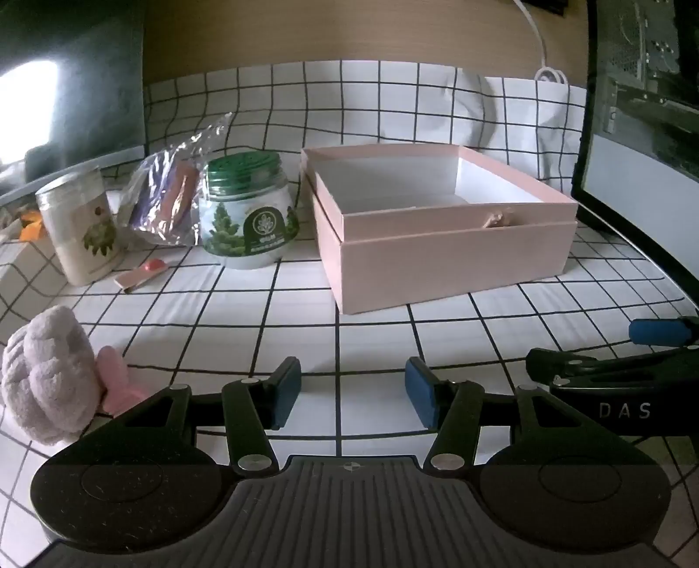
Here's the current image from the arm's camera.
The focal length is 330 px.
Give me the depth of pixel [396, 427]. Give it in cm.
Approximately 14.7cm.
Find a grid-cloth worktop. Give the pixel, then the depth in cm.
[271, 315], 21.7cm
